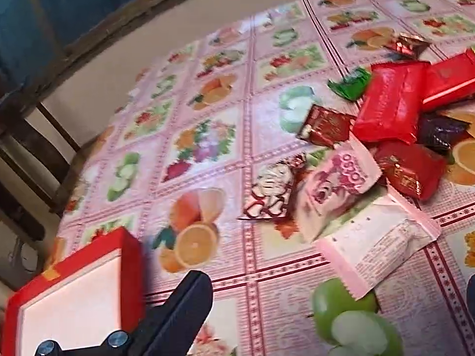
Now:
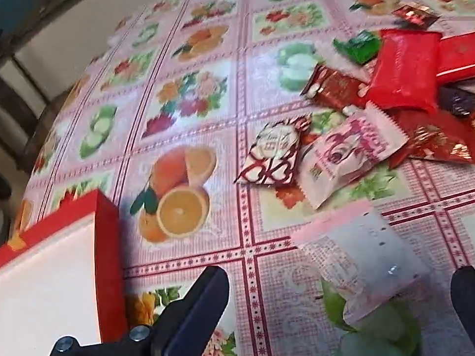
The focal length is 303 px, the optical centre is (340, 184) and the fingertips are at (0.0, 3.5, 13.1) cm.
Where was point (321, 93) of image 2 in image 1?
[314, 132]
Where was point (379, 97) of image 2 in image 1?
[364, 132]
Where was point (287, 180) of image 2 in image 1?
[282, 215]
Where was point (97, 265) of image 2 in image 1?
[122, 292]
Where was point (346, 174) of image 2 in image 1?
[332, 209]
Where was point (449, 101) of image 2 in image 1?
[432, 127]
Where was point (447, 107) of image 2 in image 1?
[428, 134]
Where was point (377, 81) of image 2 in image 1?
[363, 117]
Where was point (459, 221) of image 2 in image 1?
[443, 240]
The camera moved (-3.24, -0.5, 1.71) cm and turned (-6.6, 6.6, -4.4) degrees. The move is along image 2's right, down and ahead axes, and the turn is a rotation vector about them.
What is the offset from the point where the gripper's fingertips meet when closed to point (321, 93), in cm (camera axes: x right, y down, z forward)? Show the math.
Match in image 1: (314, 132)
Lens distortion: small
Corrected for the turn = (314, 132) rotated by (6.6, -6.6, 4.4) degrees = (283, 91)
Parallax in x = 283 - 321 = -38 px
Pixels from centre = 283 - 340 = -57 px
Depth = (focal length * move right - pixels from centre * move ahead) / parallax = (303 * (-3.24) - (-57) * 1.71) / (-38) = (-981.72 - (-97.47)) / (-38) = -884.25 / (-38) = 23.3 cm
Right of the camera ≈ -1.5 cm
Down from the camera ≈ -7.3 cm
From the fingertips = (right, down, depth) - fingertips = (-1.5, -7.3, 23.3) - (0.0, 3.5, 13.1) = (-1.5, -10.8, 10.2) cm
Is that point where the fingertips would close? no
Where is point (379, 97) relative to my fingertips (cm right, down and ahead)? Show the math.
Match in image 1: (364, 132)
Lens distortion: small
Corrected for the turn = (364, 132) rotated by (6.6, -6.6, 4.4) degrees = (335, 96)
Parallax in x = 335 - 379 = -44 px
Pixels from centre = 335 - 340 = -5 px
Depth = (focal length * move right - pixels from centre * move ahead) / parallax = (303 * (-3.24) - (-5) * 1.71) / (-44) = (-981.72 - (-8.55)) / (-44) = -973.17 / (-44) = 22.1 cm
Right of the camera ≈ 3.0 cm
Down from the camera ≈ -6.6 cm
From the fingertips = (right, down, depth) - fingertips = (3.0, -6.6, 22.1) - (0.0, 3.5, 13.1) = (3.0, -10.1, 9.0) cm
Is that point where the fingertips would close? no
